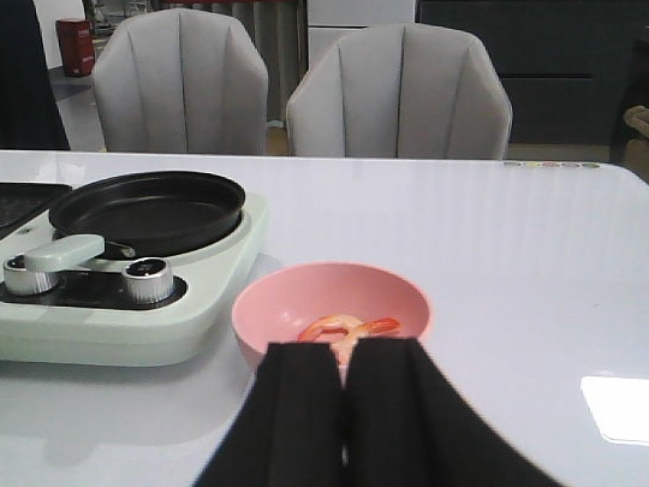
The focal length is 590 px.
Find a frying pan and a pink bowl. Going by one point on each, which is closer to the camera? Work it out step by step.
Frying pan: at (160, 213), depth ≈ 55.5 cm
Pink bowl: at (291, 297), depth ≈ 44.0 cm
Compare the depths: 44.0 < 55.5
Closer to the camera: pink bowl
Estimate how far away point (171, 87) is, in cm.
177.2
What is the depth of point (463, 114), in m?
1.265
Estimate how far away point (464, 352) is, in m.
0.449
